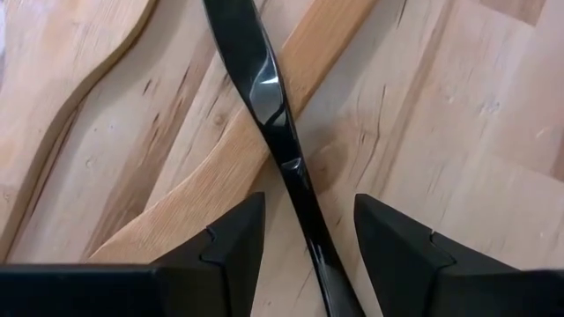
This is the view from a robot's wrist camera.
[request] Relative to the gripper's fingertips, which is closer, the wooden utensil @ x=69, y=36 or the long black utensil @ x=241, y=39? Answer in JSON.
[reply] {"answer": "long black utensil"}
[request] Is the pale wooden handle @ x=216, y=186 at a distance of at most 94 mm from the gripper's fingertips, in a straight line? Answer in JSON.
[reply] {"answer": true}
